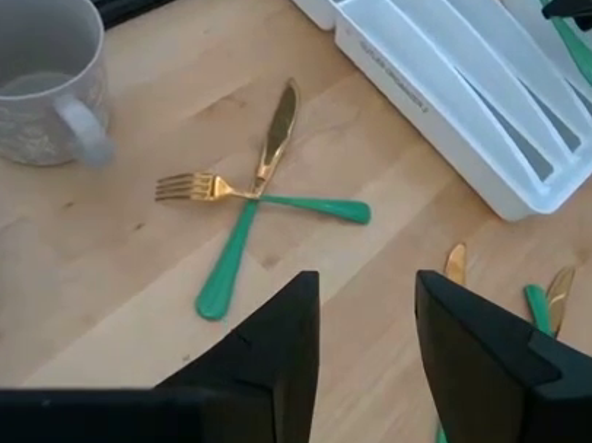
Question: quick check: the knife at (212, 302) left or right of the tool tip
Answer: Left.

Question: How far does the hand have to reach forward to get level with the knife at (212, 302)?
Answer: 7.7 inches.

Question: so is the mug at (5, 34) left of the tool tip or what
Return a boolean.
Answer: True

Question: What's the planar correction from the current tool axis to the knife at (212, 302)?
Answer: Left 3.5 inches / down 4.6 inches.

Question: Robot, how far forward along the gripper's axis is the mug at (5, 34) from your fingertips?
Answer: 9.9 inches.

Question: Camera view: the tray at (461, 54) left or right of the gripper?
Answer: Right.

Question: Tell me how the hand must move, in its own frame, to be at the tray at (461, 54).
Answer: Right 5.2 inches / up 1.7 inches / forward 16.5 inches.

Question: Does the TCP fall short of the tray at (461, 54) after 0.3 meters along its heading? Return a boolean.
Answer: True

